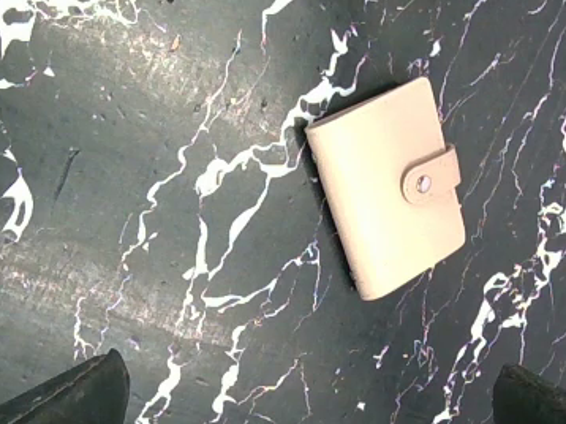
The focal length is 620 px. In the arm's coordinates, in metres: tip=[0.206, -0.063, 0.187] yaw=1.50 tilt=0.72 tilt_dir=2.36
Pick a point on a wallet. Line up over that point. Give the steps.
Wallet: pixel (386, 187)
Going straight down, the gripper lands at: (128, 220)
Offset right in the picture: about 0.134 m
Offset up in the picture: about 0.007 m
Picture right, in the arm's axes = (cos(yaw), sin(yaw)) = (cos(1.50), sin(1.50)) = (0.071, 0.997)
Picture up, in the arm's axes = (-sin(yaw), cos(yaw)) = (-0.997, 0.071)
Move = offset right * picture right + offset up * picture up = 0.134 * (0.071, 0.997) + 0.007 * (-0.997, 0.071) = (0.003, 0.134) m
Target = tip + move = (0.206, -0.063) + (0.003, 0.134) = (0.209, 0.071) m
Distance to move = sqrt(0.003^2 + 0.134^2) = 0.134 m
Lined up before moving (within 0.02 m)? 0.134 >= 0.02, so no
